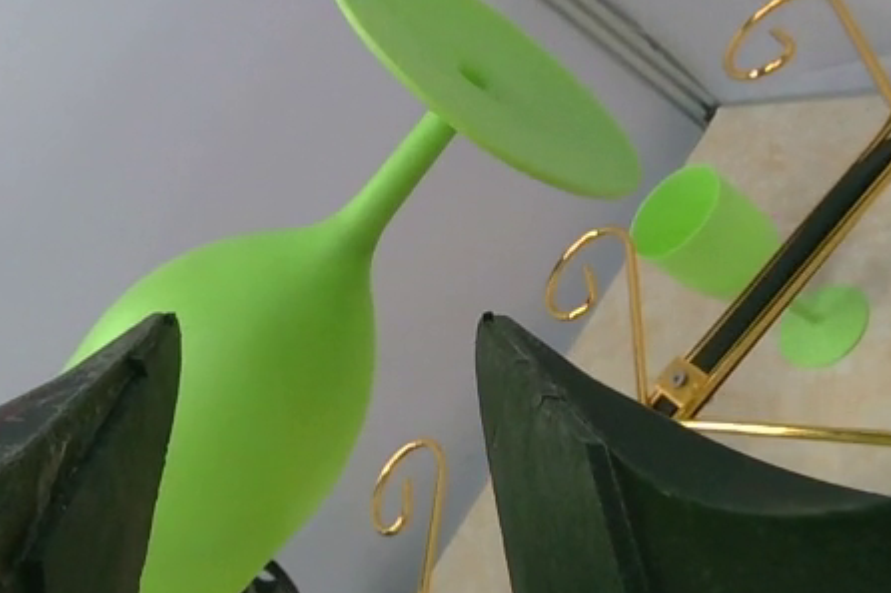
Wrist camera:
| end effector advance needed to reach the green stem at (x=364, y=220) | 4cm. |
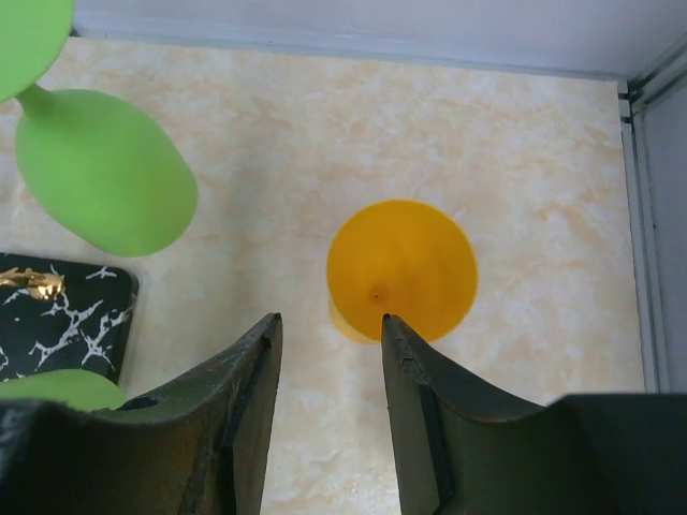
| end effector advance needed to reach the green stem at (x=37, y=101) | 8cm. |
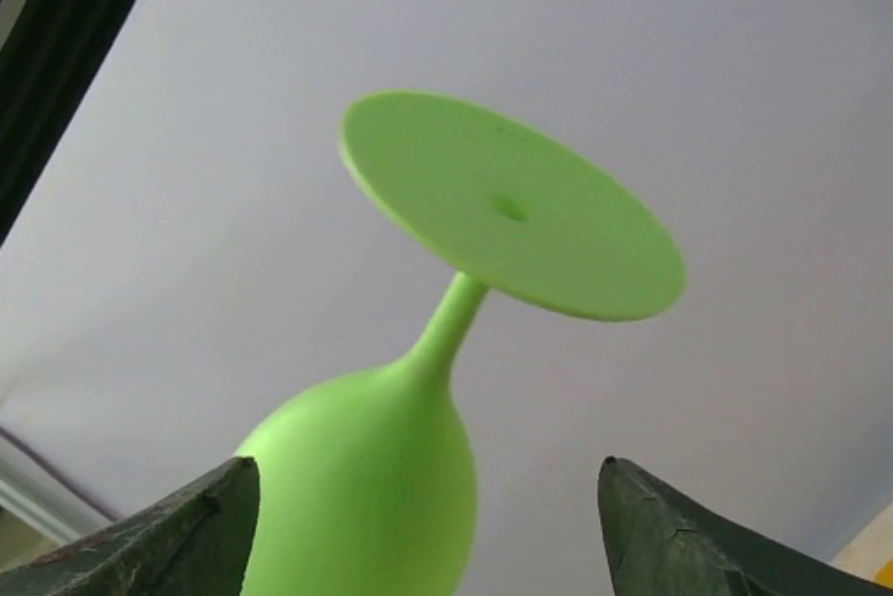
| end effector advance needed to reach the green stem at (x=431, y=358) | 3cm. |
